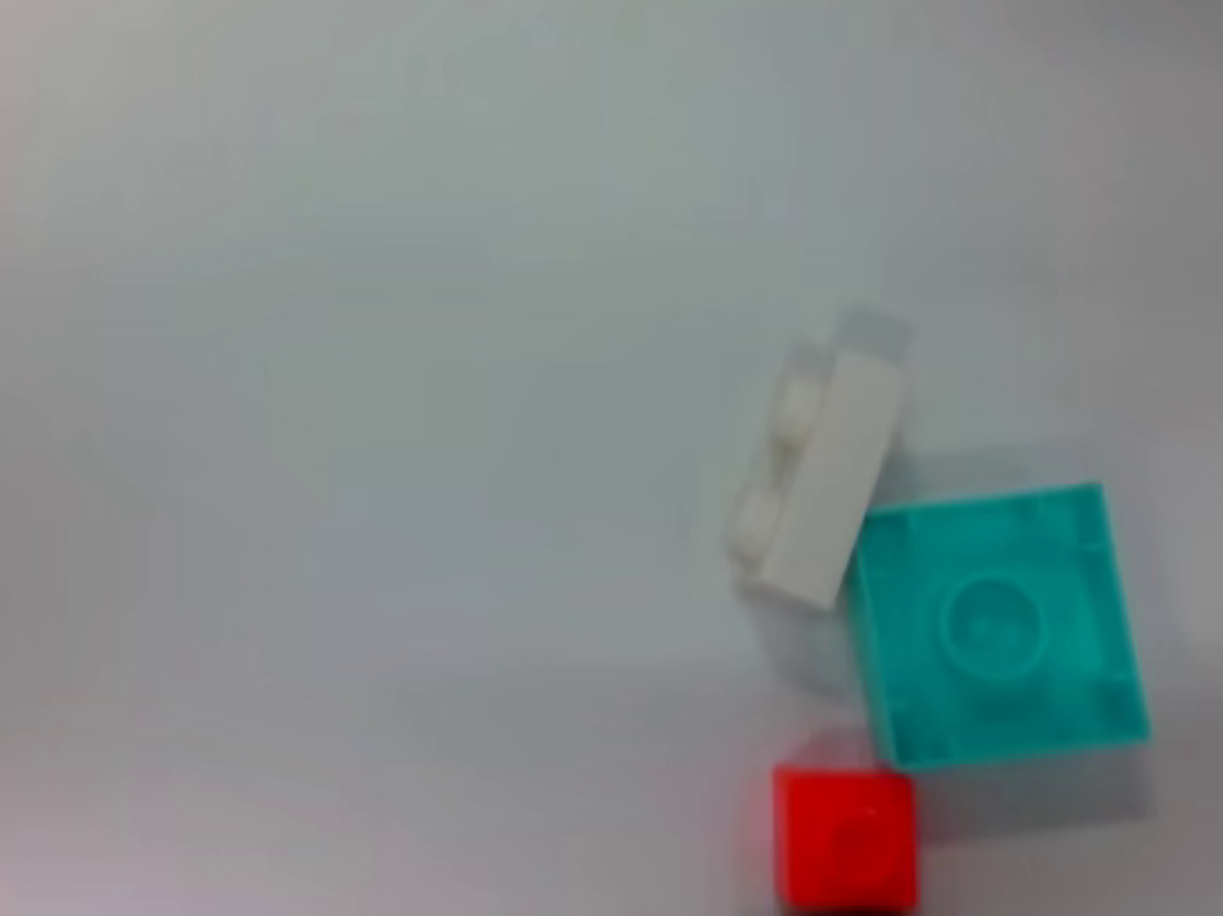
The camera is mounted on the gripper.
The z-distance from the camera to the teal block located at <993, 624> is 0.185 m.
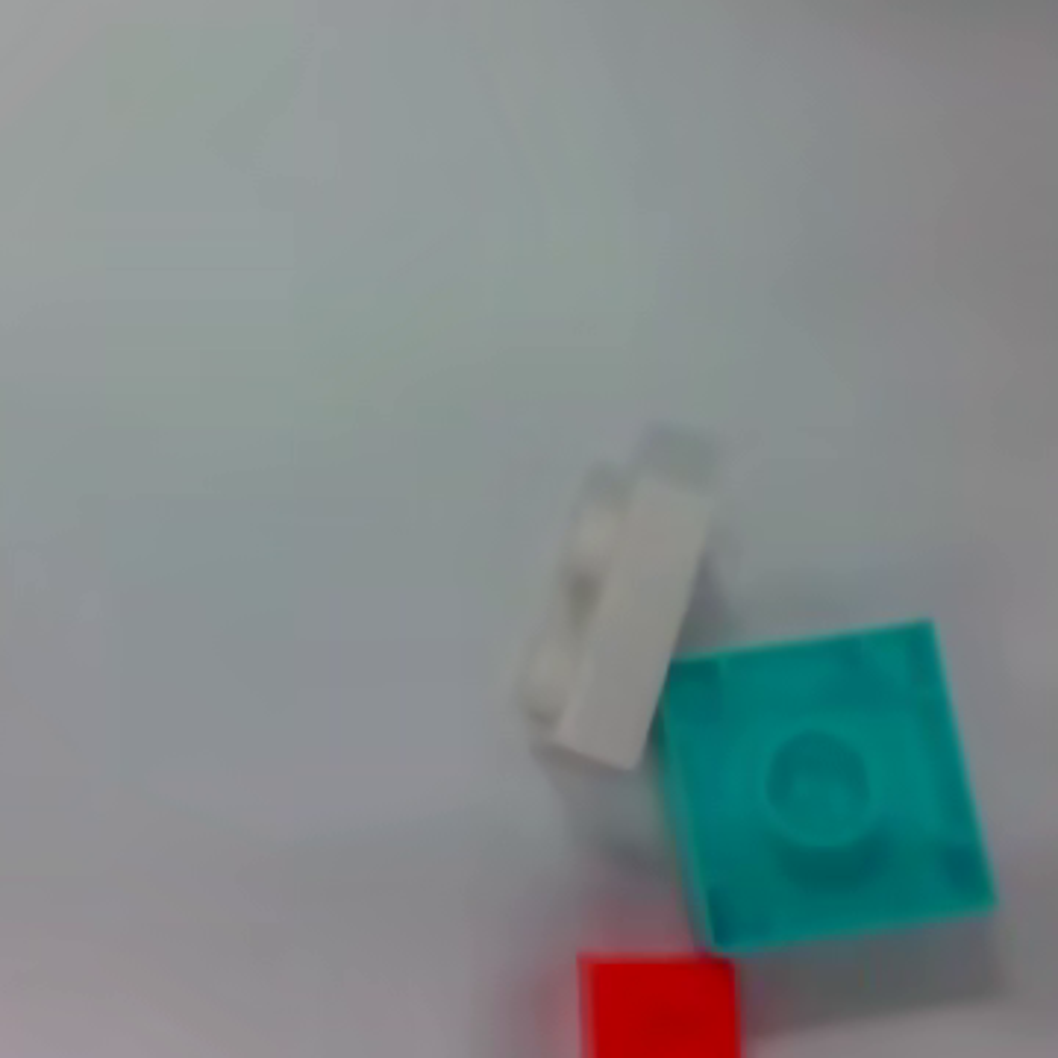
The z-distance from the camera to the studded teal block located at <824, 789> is 0.197 m.
